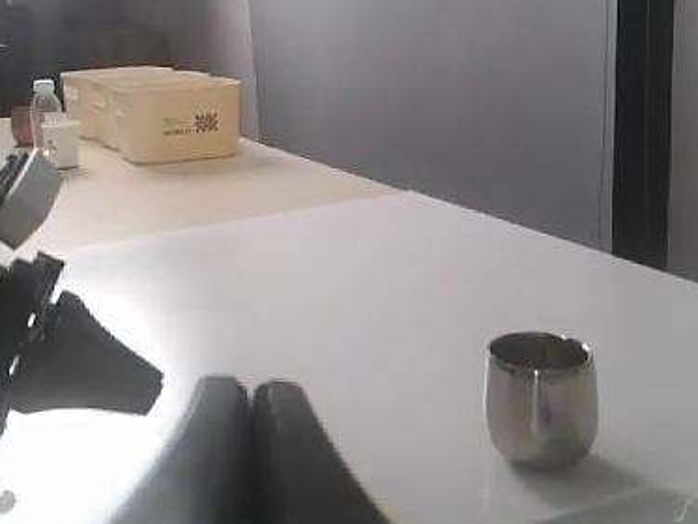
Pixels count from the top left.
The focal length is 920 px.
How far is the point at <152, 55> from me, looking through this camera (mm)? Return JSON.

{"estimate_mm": 3101}

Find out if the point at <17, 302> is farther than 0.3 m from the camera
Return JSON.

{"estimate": true}

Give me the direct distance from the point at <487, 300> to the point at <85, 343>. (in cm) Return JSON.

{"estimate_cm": 53.3}

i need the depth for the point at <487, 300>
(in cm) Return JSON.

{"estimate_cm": 94.7}

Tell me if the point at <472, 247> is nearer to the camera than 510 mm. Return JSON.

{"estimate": false}

